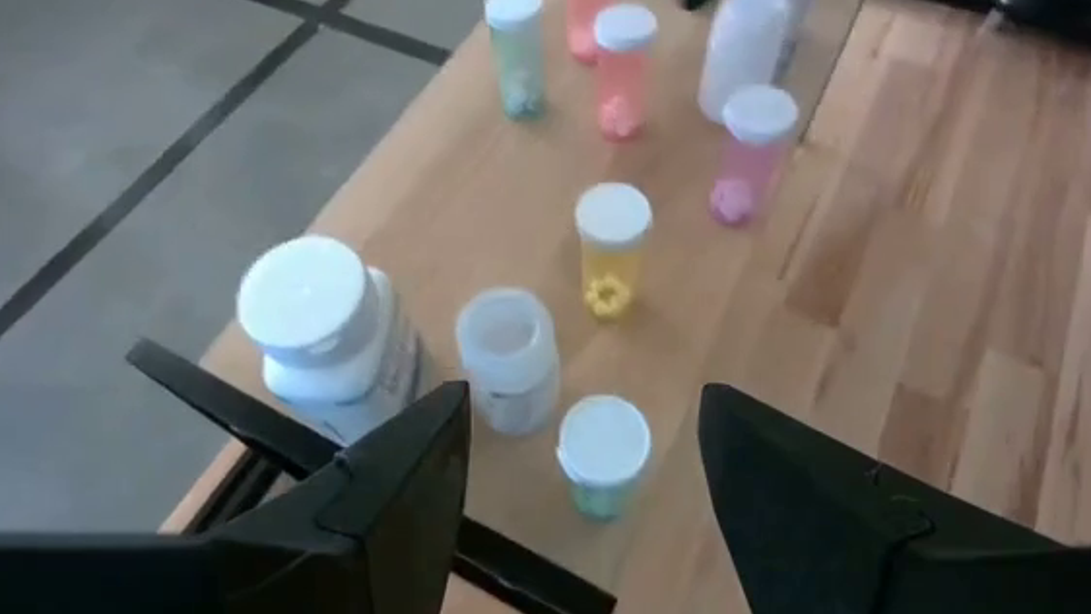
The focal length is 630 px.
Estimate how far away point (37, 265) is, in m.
1.560
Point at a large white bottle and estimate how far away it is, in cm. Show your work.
Pixel: (754, 14)
Opposite edges: (708, 37), (779, 57)
Size in the image = √((779 − 708)² + (57 − 37)²) = 74 px
Real size ≈ 3.5 cm
Depth = focal length × real size ÷ size in the image = 630 × 3.5 ÷ 74 = 29.8 cm
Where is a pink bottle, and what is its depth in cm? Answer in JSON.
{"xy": [761, 111], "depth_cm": 24.3}
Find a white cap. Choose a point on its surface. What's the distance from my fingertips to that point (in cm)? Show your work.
Where the fingertips would meet: at (598, 415), depth ≈ 11.0 cm
White cap: at (624, 26), depth ≈ 27.2 cm
Ahead = object depth − fingertip depth = 27.2 − 11.0 = 16.2 cm
Right of the fingertips ≈ 2.6 cm
Down from the fingertips ≈ -14.0 cm
Straight-line distance = √(ahead² + right² + down²) = √(16.2² + 2.6² + (-14.0)²) = 21.6 cm
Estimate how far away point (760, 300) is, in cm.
43.5
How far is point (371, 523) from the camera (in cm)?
6.0
